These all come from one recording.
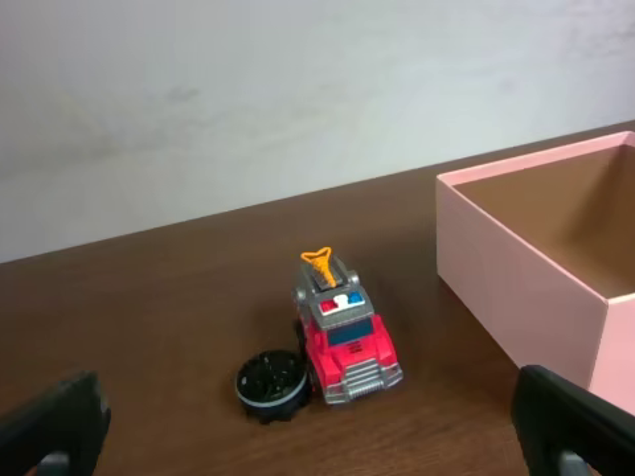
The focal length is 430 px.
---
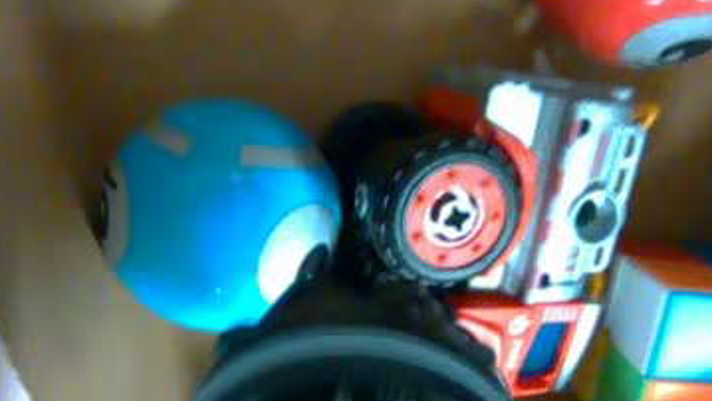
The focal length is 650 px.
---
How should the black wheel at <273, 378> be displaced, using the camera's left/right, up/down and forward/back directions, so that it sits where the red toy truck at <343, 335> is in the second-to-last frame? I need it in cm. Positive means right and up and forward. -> [+4.9, +3.6, -2.0]
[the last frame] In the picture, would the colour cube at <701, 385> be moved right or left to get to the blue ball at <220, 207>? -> left
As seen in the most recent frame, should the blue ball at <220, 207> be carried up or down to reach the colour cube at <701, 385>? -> down
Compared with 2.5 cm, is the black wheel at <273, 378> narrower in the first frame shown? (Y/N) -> N
